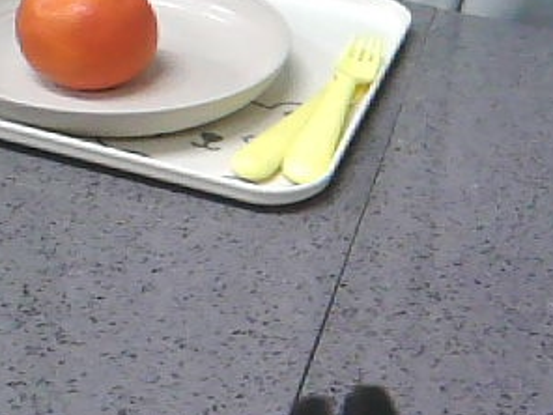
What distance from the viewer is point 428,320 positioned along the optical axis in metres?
0.38

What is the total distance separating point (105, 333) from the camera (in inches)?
14.23

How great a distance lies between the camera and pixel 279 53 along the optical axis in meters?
0.53

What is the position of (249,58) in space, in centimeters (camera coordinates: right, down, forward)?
(-1.6, -8.9, 55.3)

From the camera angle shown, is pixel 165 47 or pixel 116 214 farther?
pixel 165 47

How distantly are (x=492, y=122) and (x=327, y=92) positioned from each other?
102mm

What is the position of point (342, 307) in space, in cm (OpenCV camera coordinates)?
(2.8, 4.2, 38.6)

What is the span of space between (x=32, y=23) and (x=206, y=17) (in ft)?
0.48

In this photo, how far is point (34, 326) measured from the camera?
361 mm

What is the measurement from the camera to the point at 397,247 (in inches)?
16.73

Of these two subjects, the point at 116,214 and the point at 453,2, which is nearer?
the point at 116,214

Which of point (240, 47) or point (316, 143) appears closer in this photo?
point (316, 143)

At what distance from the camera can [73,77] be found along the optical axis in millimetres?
488

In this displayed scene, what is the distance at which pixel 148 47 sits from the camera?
19.72 inches

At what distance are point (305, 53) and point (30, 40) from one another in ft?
0.57

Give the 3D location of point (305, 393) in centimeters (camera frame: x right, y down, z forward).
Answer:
(1.1, 7.0, 34.4)

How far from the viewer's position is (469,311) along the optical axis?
39.1 cm

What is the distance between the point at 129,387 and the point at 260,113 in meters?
0.22

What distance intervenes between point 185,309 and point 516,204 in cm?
18.7

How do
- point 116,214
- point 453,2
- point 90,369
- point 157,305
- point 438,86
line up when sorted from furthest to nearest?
point 453,2
point 438,86
point 116,214
point 157,305
point 90,369

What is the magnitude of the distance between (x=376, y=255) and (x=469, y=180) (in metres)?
0.09

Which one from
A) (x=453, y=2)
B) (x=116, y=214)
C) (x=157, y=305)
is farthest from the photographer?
(x=453, y=2)

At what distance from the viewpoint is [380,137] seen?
510 millimetres
